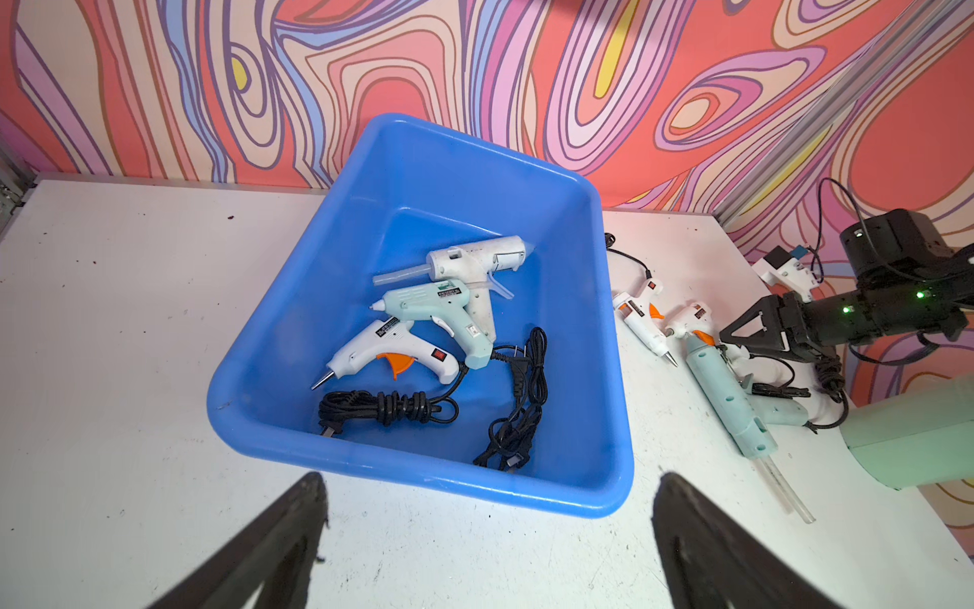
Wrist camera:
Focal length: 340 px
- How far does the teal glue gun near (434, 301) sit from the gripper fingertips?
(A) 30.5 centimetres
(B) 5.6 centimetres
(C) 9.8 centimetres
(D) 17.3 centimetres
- A
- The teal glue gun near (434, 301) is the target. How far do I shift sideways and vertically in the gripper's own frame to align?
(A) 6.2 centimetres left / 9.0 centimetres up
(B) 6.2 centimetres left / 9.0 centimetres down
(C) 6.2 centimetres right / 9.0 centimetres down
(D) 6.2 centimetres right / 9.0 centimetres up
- B
